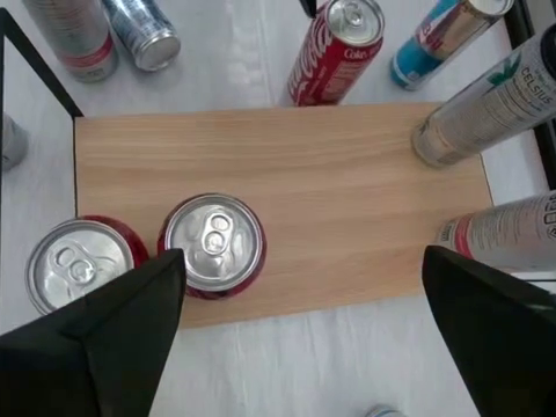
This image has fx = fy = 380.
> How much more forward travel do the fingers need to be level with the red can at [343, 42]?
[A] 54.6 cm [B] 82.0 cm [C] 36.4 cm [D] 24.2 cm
D
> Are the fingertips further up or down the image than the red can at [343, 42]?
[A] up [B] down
B
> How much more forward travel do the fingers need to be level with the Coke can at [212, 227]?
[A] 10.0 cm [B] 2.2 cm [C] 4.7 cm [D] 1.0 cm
A
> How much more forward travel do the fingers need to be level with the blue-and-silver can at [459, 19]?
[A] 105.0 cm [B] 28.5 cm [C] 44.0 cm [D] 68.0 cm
B
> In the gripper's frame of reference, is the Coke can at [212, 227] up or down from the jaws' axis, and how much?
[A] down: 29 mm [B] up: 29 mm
A
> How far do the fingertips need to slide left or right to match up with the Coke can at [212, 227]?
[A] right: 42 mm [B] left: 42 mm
B
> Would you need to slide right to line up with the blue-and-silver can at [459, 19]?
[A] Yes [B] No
A
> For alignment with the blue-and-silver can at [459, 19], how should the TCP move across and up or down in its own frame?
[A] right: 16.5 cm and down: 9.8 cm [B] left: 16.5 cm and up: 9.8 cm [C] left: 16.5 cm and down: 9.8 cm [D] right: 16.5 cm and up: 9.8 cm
D
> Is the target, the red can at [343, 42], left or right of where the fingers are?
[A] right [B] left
A
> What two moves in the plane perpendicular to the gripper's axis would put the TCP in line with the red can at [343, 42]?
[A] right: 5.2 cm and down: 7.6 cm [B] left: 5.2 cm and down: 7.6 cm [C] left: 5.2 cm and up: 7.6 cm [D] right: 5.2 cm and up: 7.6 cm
D
